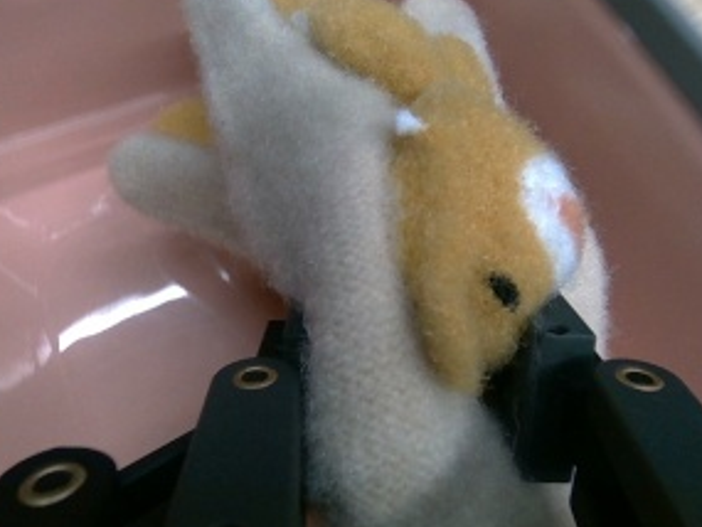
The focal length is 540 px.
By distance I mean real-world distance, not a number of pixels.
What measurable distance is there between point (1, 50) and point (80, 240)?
0.188 ft

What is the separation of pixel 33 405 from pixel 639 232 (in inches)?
6.99

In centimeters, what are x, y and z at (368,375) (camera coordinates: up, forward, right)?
(-1.6, 7.8, 0.3)

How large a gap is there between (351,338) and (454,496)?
0.027 metres

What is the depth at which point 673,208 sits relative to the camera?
133mm

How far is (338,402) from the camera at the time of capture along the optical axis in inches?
3.03

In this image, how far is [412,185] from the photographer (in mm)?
84

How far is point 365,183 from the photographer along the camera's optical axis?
8.4 cm

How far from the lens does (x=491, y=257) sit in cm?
8.3

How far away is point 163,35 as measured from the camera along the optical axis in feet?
0.550

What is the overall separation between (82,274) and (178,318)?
0.109 feet

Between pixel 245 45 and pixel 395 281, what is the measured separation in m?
0.059

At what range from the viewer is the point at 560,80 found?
0.152 m

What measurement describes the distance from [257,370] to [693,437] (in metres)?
0.056

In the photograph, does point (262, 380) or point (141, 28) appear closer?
point (262, 380)

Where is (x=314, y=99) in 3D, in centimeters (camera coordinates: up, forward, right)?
(2.8, 9.3, -0.6)

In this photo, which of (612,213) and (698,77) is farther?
(612,213)

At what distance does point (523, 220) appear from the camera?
0.279 ft

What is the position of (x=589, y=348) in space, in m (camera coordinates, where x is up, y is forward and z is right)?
(-0.013, 0.080, 0.036)

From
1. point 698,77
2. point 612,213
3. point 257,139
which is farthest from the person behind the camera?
point 612,213

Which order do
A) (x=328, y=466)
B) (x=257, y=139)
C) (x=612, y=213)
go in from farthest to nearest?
(x=612, y=213) → (x=257, y=139) → (x=328, y=466)

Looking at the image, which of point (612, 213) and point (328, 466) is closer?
point (328, 466)

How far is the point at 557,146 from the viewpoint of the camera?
0.162m
